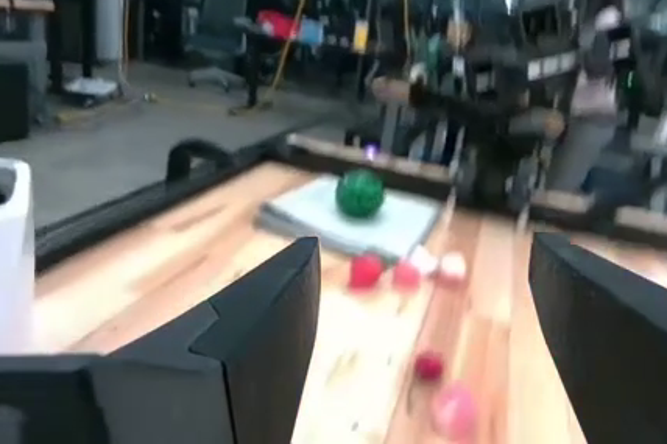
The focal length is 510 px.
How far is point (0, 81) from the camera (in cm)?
295.2
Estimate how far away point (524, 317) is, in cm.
49.1
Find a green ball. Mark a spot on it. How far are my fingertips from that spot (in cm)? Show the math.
Where the fingertips would meet: at (422, 256), depth: about 11.0 cm
Green ball: at (359, 186), depth: about 62.6 cm
Ahead = object depth - fingertip depth = 62.6 - 11.0 = 51.6 cm
Right of the fingertips: about -3.1 cm
Down from the fingertips: about 0.3 cm
Straight-line distance = sqrt(ahead^2 + right^2 + down^2) = sqrt(51.6^2 + (-3.1)^2 + 0.3^2) = 51.7 cm
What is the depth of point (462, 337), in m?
0.442
